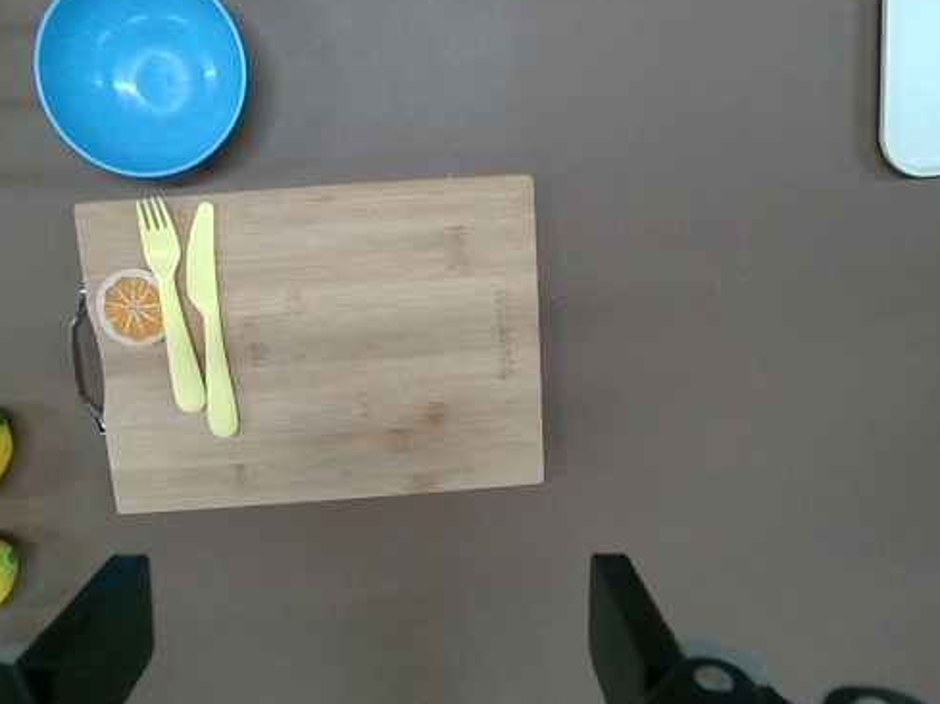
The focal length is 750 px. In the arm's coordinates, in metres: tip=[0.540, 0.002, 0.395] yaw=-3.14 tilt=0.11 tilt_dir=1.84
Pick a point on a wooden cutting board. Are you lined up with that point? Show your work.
Wooden cutting board: pixel (381, 301)
Where the gripper would land: (388, 271)
Offset right in the picture ≈ -0.006 m
Offset up in the picture ≈ -0.022 m
Picture right, in the arm's axes = (cos(yaw), sin(yaw)) = (cos(-3.14), sin(-3.14)) = (-1.000, -0.002)
Picture up, in the arm's axes = (-sin(yaw), cos(yaw)) = (0.002, -1.000)
Move = offset right × picture right + offset up × picture up = -0.006 × (-1.000, -0.002) + (-0.022) × (0.002, -1.000) = (0.006, 0.022) m
Goal = tip + move = (0.540, 0.002) + (0.006, 0.022) = (0.546, 0.024) m
Distance to move = √(0.006² + 0.022²) = 0.023 m
Lined up (within 0.02 m)? 0.023 ≥ 0.02, so no
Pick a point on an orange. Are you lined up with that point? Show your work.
Orange: pixel (129, 308)
Where the gripper would land: (388, 271)
Offset right in the picture ≈ -0.187 m
Offset up in the picture ≈ -0.023 m
Picture right, in the arm's axes = (cos(yaw), sin(yaw)) = (cos(-3.14), sin(-3.14)) = (-1.000, -0.002)
Picture up, in the arm's axes = (-sin(yaw), cos(yaw)) = (0.002, -1.000)
Move = offset right × picture right + offset up × picture up = -0.187 × (-1.000, -0.002) + (-0.023) × (0.002, -1.000) = (0.187, 0.023) m
Goal = tip + move = (0.540, 0.002) + (0.187, 0.023) = (0.727, 0.025) m
Distance to move = √(0.187² + 0.023²) = 0.188 m
Lined up (within 0.02 m)? 0.188 ≥ 0.02, so no
